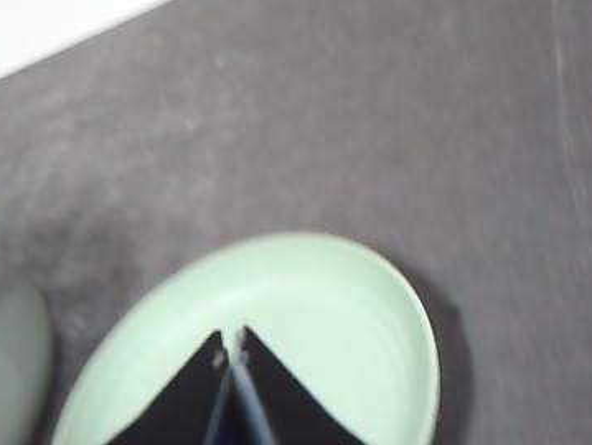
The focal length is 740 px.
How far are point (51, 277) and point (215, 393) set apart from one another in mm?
463

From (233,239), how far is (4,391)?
0.166m

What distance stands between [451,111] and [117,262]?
0.244 meters

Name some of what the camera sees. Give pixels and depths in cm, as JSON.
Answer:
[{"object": "plate", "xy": [335, 325], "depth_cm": 38.1}]

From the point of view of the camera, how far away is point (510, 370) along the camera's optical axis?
13.00 inches

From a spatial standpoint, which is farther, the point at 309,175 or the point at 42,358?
the point at 309,175

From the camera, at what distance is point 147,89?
68.8 centimetres

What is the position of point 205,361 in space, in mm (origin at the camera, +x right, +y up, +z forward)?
(-14, -22, 115)

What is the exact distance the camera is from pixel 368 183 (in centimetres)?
45.6

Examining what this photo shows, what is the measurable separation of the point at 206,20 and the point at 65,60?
207 millimetres

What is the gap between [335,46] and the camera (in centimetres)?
58.9

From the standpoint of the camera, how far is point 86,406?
39.4 centimetres

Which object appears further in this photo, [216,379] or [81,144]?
[81,144]

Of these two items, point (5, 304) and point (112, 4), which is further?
point (112, 4)

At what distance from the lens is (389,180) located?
44.9 cm

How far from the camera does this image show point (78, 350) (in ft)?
1.525

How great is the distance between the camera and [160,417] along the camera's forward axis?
9.5 centimetres

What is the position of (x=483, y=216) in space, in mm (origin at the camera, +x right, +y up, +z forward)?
(97, 3, 397)
